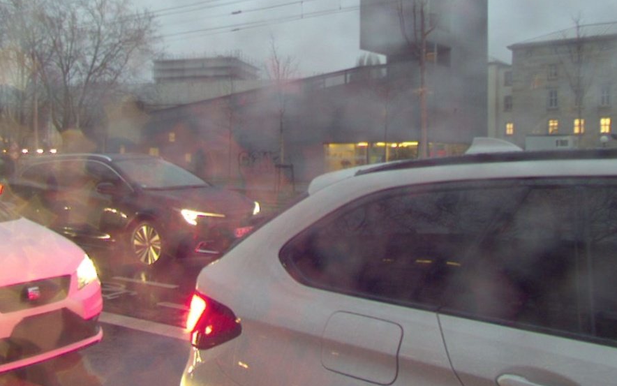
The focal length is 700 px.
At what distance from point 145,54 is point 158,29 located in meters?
3.44

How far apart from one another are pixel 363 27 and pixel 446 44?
530 cm

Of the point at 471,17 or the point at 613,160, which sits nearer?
the point at 613,160

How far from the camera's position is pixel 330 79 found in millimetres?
46973

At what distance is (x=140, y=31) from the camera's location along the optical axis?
246 ft

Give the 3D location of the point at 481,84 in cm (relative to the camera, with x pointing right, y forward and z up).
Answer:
(1187, 4978, 733)

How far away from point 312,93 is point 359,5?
6.48m

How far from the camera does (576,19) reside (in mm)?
20942

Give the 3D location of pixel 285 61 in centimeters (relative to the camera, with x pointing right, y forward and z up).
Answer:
(-86, 2574, 474)

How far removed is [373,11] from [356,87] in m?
4.87

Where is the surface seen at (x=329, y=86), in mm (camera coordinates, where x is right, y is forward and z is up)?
(1374, 46988, 6999)

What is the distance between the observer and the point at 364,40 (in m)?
45.5

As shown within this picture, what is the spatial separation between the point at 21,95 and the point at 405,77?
124 feet

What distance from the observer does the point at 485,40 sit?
50.4 meters

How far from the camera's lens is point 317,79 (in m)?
47.7

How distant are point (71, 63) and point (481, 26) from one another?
4055cm

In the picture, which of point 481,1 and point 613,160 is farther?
point 481,1

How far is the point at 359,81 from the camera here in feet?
150

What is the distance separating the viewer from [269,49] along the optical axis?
25531 millimetres

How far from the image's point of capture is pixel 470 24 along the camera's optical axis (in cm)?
4826
